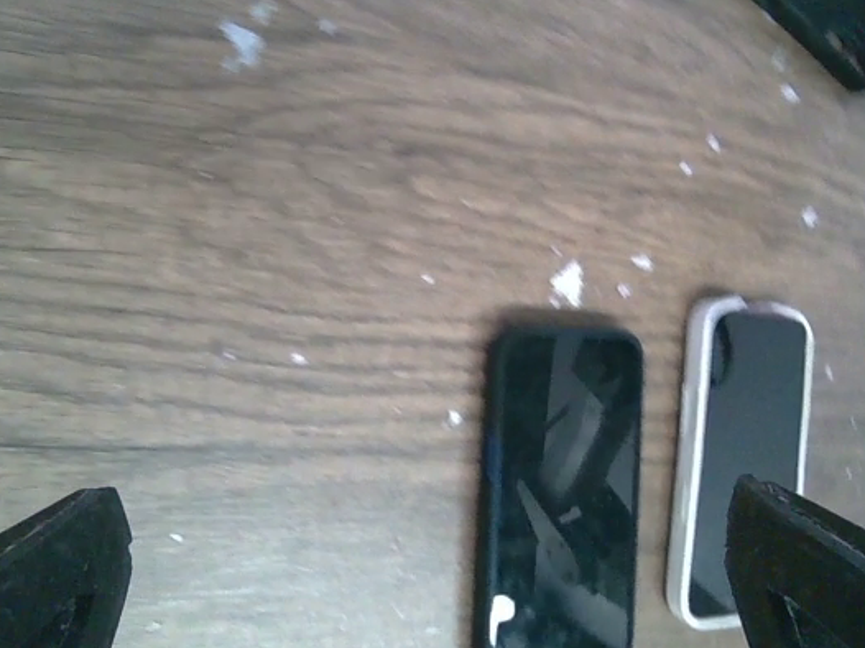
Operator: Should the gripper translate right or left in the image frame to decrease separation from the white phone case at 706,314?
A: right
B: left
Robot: A
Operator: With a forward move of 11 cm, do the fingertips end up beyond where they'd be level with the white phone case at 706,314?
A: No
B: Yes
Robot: A
